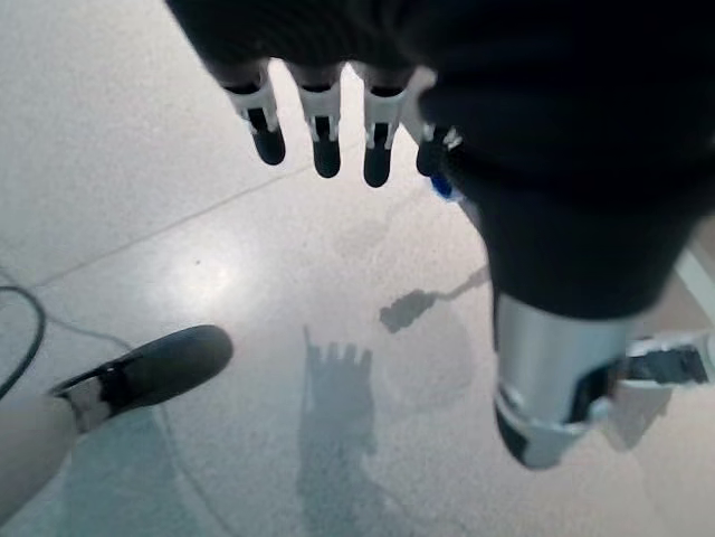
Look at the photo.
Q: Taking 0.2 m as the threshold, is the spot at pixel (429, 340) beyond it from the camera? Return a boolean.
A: True
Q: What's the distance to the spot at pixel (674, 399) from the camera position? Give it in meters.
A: About 0.517 m
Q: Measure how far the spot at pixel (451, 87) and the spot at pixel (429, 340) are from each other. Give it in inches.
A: About 17.5 in
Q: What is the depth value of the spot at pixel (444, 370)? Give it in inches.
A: About 18.8 in
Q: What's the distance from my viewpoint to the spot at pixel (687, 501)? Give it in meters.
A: About 0.483 m
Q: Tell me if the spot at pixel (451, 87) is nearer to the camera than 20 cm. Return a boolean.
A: True
